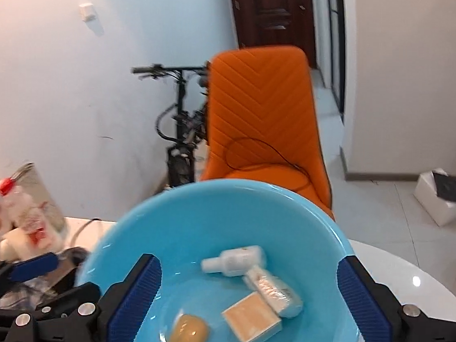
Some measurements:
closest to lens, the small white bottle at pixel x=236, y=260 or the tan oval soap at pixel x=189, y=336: tan oval soap
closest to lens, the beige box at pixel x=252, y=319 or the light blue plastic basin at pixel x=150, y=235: beige box
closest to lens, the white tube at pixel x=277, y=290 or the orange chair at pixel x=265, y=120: white tube
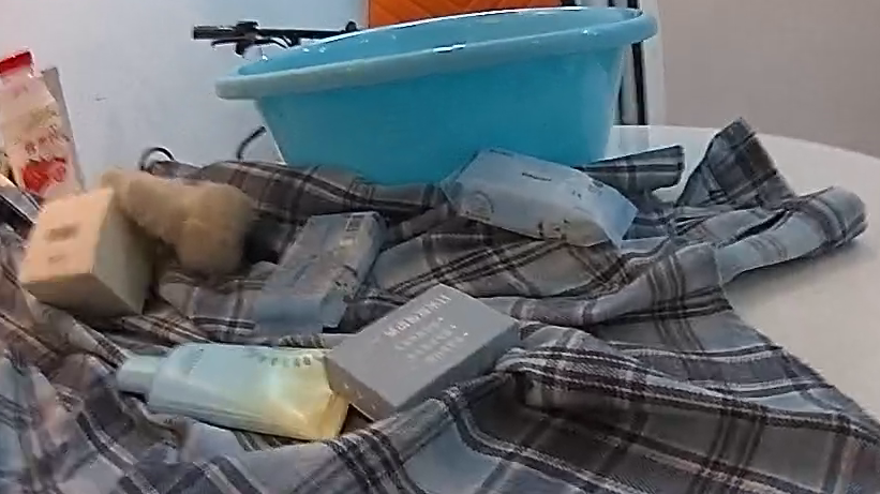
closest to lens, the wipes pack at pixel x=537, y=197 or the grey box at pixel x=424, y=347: grey box
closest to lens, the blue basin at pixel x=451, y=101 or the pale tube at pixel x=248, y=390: pale tube
